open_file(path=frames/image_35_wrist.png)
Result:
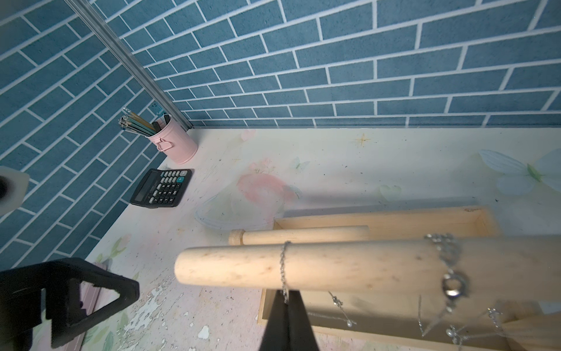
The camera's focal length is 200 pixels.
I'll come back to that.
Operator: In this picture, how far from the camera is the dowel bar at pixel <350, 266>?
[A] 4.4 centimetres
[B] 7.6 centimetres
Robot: B
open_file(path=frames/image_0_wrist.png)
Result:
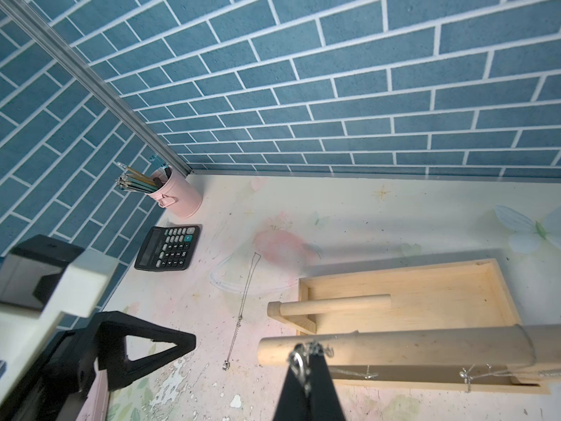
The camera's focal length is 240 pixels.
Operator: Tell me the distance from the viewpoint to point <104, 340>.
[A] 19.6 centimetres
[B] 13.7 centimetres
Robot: A
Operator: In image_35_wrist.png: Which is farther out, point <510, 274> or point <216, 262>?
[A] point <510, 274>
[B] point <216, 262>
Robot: B
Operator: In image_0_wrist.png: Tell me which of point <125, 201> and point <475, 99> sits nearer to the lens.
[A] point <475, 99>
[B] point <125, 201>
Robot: A
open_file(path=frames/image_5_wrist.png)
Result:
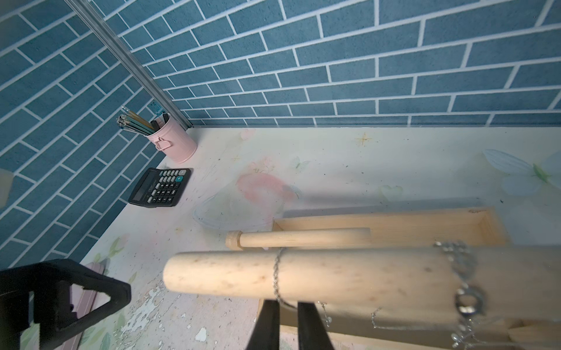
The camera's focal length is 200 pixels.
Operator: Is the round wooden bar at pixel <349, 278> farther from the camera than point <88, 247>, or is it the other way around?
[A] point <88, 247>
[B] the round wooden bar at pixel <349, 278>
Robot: A
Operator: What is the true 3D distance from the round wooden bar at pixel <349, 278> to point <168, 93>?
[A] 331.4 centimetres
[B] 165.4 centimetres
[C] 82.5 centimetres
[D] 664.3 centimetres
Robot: C
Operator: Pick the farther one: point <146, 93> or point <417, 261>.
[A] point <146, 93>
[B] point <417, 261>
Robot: A
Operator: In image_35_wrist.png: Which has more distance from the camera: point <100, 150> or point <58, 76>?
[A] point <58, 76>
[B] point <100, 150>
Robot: B
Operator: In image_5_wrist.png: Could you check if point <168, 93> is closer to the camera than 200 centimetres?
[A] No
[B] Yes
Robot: B
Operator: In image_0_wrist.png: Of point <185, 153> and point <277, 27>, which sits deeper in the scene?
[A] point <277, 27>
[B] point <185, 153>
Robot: B
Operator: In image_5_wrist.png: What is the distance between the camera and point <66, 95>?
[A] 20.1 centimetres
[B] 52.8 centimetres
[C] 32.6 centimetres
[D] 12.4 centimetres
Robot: B
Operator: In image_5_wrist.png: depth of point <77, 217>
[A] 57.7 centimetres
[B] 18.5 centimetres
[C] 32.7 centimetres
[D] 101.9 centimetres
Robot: A
